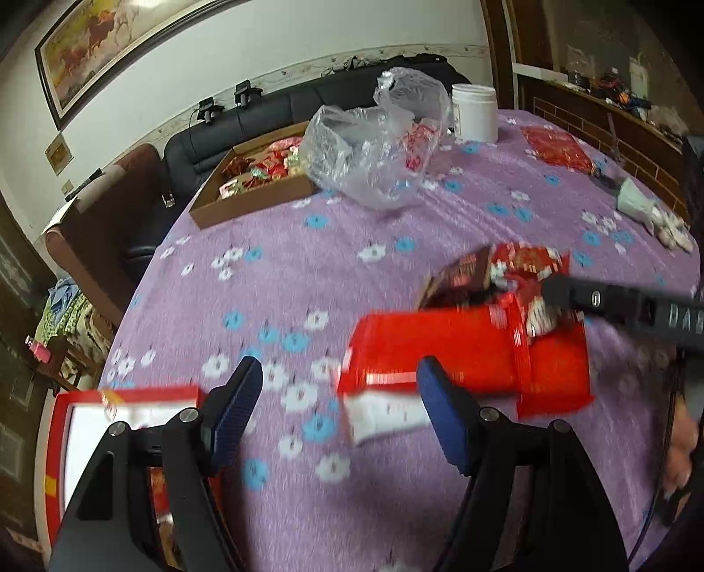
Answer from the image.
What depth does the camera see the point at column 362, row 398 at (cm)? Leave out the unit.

15.3

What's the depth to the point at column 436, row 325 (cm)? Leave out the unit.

15.1

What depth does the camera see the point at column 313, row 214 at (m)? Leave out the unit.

0.326

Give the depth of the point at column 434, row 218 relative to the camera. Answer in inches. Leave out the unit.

10.6

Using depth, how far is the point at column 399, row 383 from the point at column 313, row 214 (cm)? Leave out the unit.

24.3

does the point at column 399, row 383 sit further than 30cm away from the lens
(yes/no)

no

